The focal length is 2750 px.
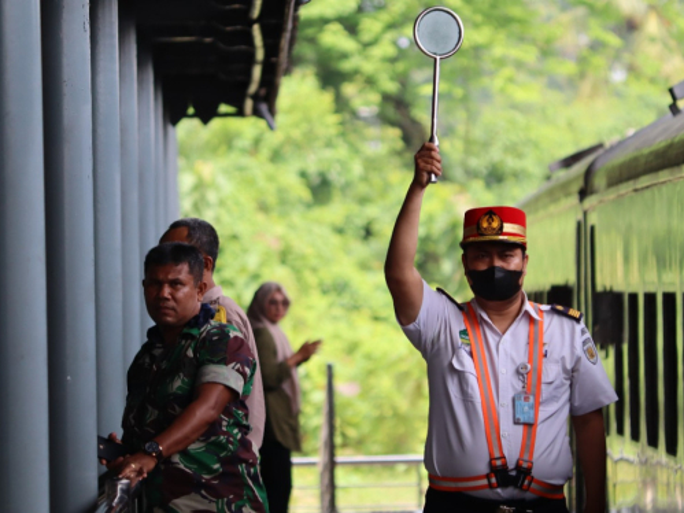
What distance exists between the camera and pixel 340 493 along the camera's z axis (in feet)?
162

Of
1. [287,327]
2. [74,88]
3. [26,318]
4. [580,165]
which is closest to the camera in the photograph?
[26,318]

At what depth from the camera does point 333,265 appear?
4872 cm

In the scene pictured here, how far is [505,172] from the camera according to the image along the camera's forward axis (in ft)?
171

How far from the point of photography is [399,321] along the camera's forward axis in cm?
868

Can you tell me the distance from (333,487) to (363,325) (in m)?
25.3

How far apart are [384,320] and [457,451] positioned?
41.8m

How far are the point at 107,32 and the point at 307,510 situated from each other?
53.6 feet

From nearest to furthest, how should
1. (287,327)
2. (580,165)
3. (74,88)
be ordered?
(74,88) → (580,165) → (287,327)

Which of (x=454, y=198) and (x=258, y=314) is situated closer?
(x=258, y=314)

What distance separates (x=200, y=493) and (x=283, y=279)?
38.9 m

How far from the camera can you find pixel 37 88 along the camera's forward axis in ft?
24.2

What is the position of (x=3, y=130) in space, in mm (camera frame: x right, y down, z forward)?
(-870, -322, 7073)

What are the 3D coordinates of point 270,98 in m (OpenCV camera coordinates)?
(-0.54, -1.21, 20.95)

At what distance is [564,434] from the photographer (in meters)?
8.87

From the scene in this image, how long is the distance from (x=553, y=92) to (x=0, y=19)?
4847cm

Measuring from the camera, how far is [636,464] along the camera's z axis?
45.6 feet

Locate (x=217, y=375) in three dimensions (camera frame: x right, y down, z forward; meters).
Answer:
(-0.36, 0.34, 7.94)

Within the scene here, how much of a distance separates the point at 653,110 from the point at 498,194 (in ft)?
14.0

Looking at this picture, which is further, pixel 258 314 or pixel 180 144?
pixel 180 144

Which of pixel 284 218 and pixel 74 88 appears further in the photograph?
pixel 284 218

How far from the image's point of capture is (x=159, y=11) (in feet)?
47.7

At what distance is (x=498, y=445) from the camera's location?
8.67 metres
